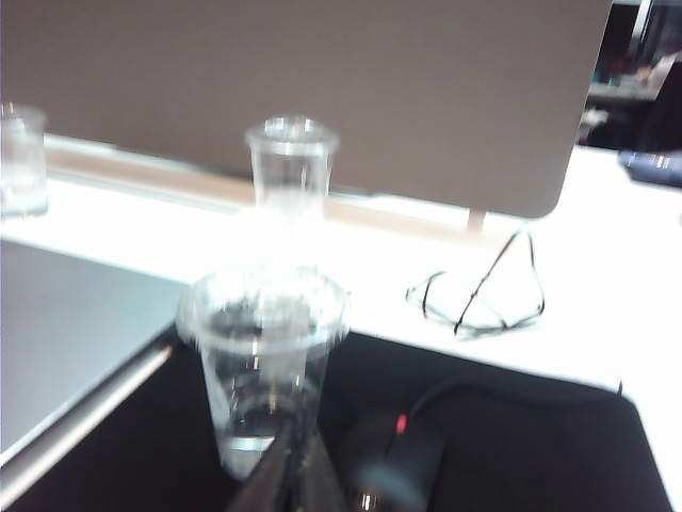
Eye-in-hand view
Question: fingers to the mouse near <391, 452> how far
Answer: 20.4 cm.

